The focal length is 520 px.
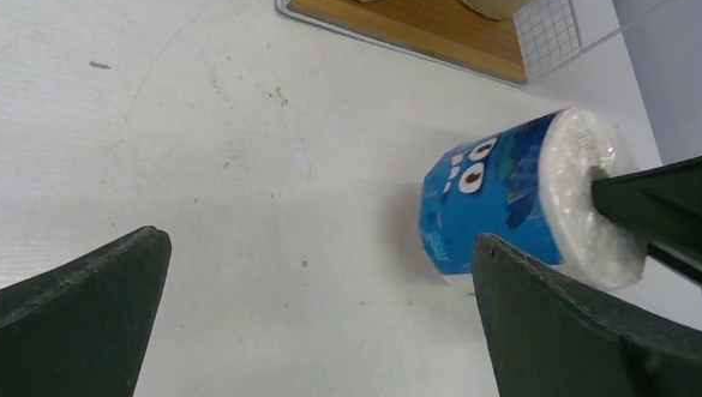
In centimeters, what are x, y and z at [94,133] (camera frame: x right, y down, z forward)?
(-15.5, -3.9, 30.6)

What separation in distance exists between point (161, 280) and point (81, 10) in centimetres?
25.8

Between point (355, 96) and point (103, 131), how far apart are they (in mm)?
203

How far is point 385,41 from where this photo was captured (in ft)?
1.544

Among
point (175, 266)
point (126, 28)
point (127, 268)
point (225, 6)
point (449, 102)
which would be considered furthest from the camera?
point (449, 102)

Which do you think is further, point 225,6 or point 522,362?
point 225,6

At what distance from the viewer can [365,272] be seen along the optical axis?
1.273ft

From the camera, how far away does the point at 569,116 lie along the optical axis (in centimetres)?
29.8

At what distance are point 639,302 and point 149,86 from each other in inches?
21.47

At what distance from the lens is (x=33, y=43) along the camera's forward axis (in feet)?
0.985

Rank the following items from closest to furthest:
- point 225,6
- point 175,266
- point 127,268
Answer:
point 127,268 → point 175,266 → point 225,6

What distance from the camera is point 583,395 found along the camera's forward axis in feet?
0.278

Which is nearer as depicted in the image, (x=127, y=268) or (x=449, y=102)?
(x=127, y=268)

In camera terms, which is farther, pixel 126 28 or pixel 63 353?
pixel 126 28

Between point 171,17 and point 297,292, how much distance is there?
21.1 cm

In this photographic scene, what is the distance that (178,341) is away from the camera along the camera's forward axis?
30.0 centimetres

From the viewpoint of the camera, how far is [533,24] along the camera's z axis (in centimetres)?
61.5

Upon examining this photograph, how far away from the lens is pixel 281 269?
0.350 metres

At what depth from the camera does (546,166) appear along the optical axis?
0.925 ft

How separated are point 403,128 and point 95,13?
25.5 cm

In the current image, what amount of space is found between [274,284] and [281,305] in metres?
0.014

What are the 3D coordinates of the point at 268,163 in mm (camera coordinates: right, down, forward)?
(-59, -25, 368)

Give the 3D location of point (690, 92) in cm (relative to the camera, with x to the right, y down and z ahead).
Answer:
(47.5, -14.8, 73.1)
